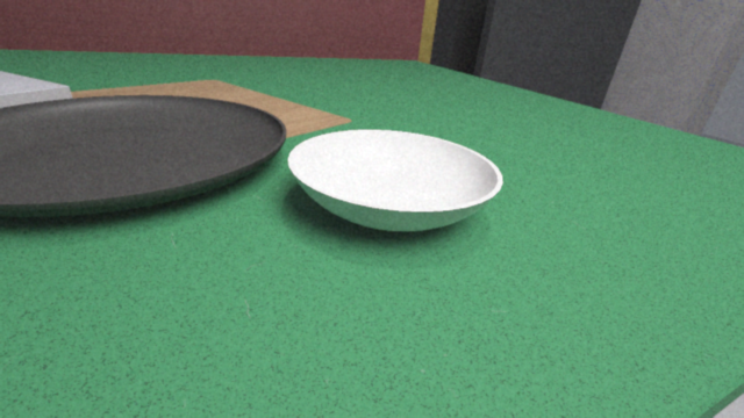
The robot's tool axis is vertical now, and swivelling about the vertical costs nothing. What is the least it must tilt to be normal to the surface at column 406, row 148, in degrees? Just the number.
55
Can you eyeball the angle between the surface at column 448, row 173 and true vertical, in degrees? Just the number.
48
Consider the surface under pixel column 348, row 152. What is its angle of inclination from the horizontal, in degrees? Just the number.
49
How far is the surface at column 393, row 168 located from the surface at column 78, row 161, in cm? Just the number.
27
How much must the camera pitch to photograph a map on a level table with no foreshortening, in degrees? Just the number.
62
